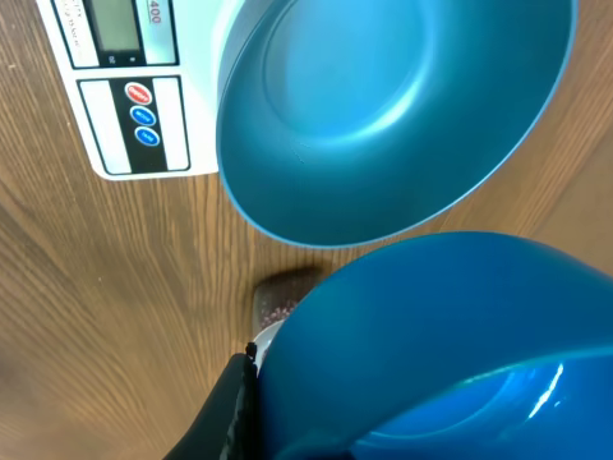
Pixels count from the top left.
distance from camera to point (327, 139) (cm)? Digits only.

26.6

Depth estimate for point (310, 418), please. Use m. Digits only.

0.064

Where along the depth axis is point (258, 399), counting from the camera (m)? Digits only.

0.080

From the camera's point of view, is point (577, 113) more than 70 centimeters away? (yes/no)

No

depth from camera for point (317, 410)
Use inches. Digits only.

2.5

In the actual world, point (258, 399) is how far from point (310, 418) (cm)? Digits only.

1.9

